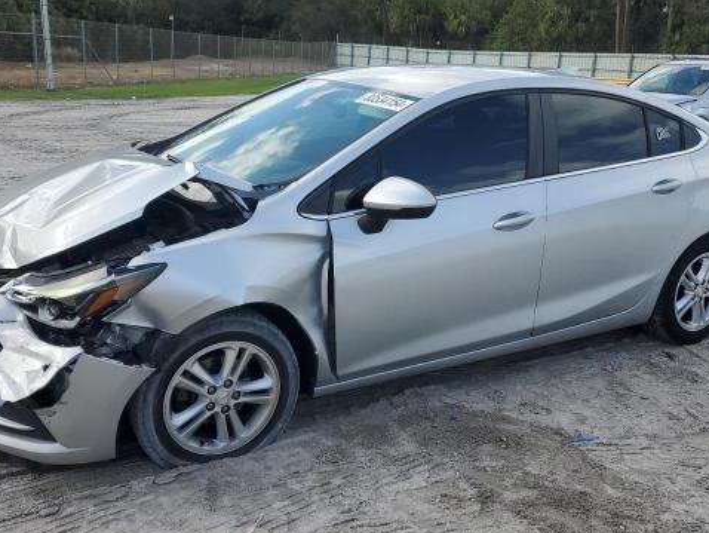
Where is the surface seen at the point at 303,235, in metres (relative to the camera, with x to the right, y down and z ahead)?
(-0.23, -0.14, 3.56)

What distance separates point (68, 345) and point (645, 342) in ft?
12.0

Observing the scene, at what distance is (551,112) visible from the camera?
4.40 meters

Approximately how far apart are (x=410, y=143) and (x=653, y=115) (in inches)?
71.6

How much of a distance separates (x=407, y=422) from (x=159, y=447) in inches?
49.5

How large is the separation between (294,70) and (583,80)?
48.9m

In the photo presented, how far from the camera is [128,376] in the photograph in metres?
3.17

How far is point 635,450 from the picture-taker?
12.7 feet

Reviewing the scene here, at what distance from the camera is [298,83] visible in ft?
16.2

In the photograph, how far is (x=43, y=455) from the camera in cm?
318

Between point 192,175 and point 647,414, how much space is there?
8.63 feet

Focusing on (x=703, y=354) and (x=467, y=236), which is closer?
(x=467, y=236)

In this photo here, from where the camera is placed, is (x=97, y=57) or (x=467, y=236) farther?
(x=97, y=57)

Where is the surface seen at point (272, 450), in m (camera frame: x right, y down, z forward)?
(-0.38, 0.84, 3.69)

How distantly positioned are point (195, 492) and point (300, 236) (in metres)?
1.16

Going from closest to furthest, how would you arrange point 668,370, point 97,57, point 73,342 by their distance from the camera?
point 73,342 < point 668,370 < point 97,57

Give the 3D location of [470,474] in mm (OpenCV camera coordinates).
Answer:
(513, 915, 3572)

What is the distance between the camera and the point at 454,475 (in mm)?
3554

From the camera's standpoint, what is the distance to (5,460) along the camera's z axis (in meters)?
3.51

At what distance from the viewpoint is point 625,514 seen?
3329 millimetres

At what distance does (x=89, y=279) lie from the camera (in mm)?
3187

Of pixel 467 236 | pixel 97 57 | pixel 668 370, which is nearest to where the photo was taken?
pixel 467 236

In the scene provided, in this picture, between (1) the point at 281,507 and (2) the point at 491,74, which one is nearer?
(1) the point at 281,507
